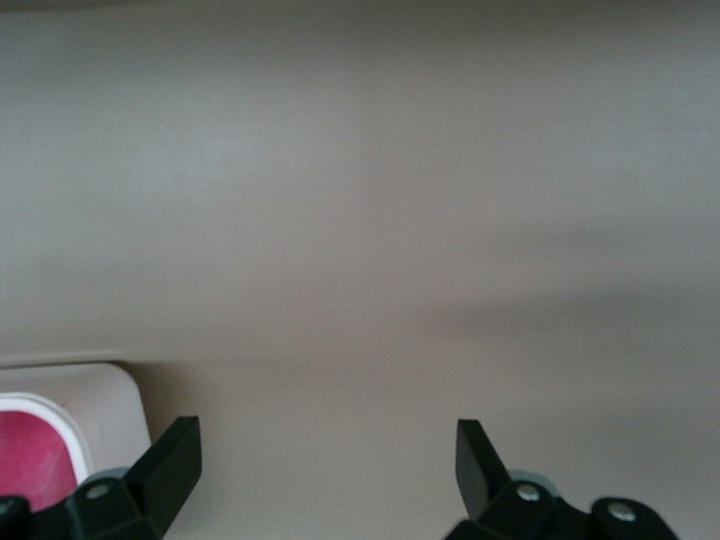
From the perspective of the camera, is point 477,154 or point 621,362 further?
point 621,362

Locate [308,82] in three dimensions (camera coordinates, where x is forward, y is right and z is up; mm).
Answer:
(463, -58, 202)

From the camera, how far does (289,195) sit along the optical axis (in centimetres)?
48.9

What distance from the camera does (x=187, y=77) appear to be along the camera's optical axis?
0.472 metres

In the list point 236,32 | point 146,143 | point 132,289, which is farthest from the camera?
point 132,289

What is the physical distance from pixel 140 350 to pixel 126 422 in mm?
90

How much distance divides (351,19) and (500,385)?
43.7cm

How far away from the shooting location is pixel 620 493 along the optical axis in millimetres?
529

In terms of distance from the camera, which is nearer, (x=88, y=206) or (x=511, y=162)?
(x=511, y=162)

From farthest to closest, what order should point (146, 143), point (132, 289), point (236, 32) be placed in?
point (132, 289) > point (146, 143) > point (236, 32)

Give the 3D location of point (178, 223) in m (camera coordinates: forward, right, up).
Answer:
(0.506, -0.215, 0.057)

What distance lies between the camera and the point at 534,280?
0.485 m

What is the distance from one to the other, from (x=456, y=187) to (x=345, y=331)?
20.7 cm

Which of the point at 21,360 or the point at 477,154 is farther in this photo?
the point at 21,360

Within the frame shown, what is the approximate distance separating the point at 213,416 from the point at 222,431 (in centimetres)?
2.3

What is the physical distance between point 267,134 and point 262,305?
196mm

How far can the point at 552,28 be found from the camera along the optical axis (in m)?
0.434

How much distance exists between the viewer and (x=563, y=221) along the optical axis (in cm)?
47.0

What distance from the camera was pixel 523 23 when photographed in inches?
17.13

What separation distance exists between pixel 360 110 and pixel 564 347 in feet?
1.149

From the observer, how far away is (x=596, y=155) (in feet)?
1.489

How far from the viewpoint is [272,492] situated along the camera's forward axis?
570mm

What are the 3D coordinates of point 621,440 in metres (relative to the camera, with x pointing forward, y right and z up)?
(0.515, 0.309, -0.202)
